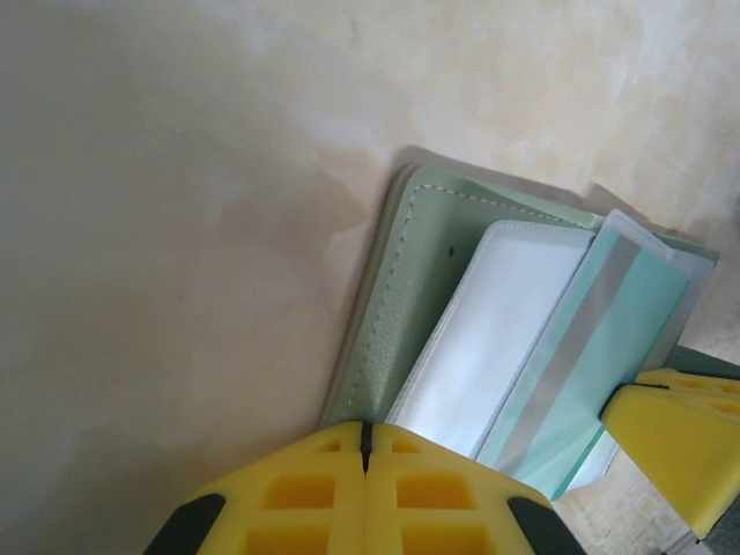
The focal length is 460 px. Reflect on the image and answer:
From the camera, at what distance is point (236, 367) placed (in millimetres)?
73

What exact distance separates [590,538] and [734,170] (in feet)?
0.698

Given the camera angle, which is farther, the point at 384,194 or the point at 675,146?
the point at 675,146

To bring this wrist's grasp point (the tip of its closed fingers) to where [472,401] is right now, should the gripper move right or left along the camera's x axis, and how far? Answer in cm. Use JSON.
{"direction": "right", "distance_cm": 2.5}

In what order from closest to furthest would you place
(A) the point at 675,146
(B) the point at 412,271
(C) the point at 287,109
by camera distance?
(C) the point at 287,109, (B) the point at 412,271, (A) the point at 675,146

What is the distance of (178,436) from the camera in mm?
73

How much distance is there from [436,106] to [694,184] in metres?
0.117

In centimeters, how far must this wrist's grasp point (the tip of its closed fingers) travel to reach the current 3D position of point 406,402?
1.2

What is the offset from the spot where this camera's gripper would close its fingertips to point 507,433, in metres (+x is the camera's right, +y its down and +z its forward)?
(0.038, 0.007, 0.029)

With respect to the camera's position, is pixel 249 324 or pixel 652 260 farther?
pixel 652 260

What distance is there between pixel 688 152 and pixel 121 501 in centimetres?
16.5

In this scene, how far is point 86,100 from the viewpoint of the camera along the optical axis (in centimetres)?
4.8

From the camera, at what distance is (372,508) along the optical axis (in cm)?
6.1

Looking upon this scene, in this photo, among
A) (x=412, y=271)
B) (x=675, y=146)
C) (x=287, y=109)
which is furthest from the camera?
(x=675, y=146)

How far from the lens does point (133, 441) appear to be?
0.068 metres

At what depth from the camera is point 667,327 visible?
0.532ft

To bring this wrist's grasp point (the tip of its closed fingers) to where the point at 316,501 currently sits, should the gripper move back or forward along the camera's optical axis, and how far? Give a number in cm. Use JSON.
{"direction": "back", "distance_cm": 2.2}

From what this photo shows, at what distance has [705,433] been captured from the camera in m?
0.124

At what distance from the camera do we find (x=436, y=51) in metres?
0.071

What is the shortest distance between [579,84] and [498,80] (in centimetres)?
2.5

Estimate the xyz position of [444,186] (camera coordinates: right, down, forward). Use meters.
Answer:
(0.014, -0.017, 0.080)

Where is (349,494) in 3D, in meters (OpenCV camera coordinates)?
(-0.002, 0.030, 0.064)

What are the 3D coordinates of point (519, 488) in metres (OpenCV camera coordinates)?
(0.023, 0.030, 0.065)

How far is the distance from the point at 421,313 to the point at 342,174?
32mm

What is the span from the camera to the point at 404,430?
8.6 centimetres

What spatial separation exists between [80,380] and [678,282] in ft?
0.566
